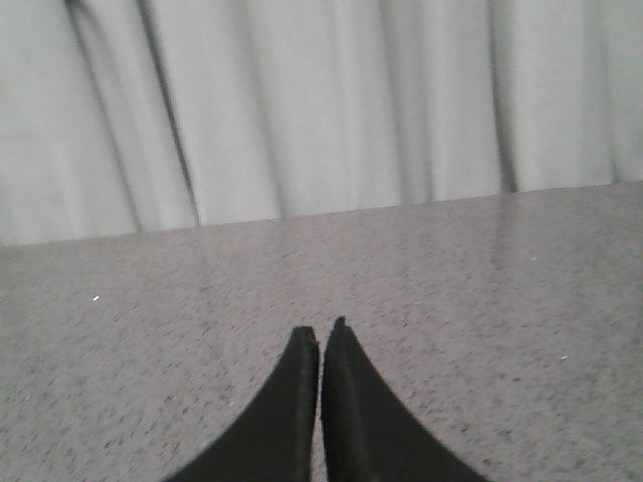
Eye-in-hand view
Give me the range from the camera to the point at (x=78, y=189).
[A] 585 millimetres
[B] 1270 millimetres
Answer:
[A] 585 millimetres
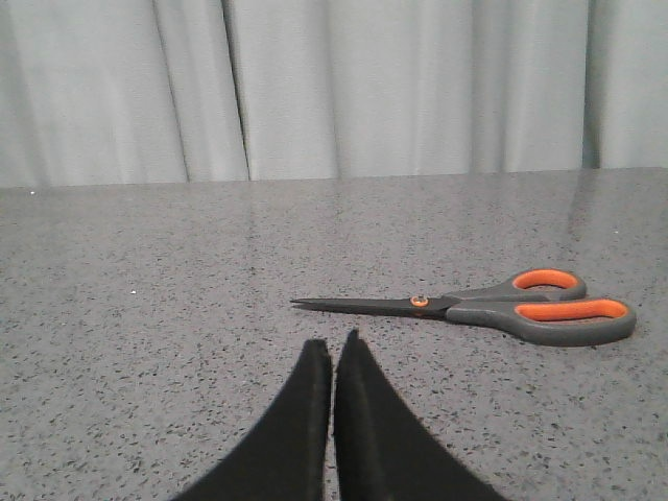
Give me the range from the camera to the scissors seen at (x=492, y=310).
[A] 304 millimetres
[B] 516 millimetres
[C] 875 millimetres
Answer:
[A] 304 millimetres
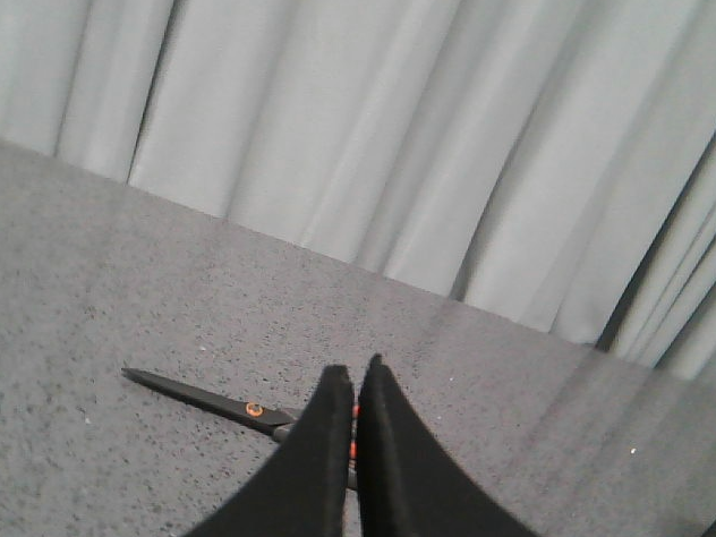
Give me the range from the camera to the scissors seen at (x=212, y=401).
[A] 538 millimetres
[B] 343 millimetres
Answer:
[B] 343 millimetres
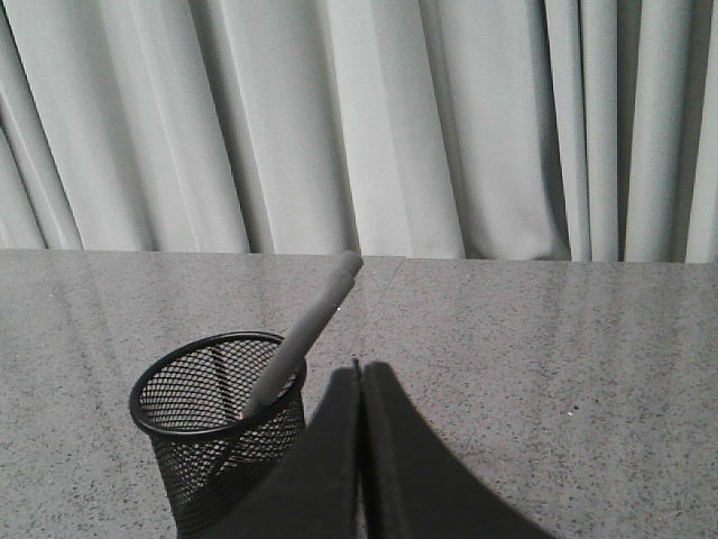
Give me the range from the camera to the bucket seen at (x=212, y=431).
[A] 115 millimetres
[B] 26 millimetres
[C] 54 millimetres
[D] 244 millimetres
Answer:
[D] 244 millimetres
